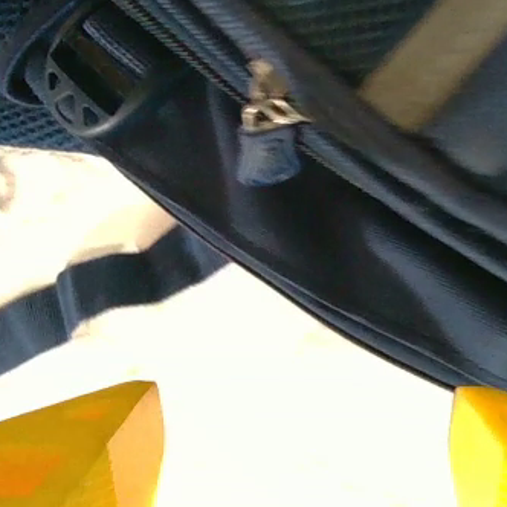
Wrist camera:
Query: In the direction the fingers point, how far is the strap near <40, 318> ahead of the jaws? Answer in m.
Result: 0.117
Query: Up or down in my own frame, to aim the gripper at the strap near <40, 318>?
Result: down
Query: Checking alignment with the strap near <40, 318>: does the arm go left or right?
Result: left
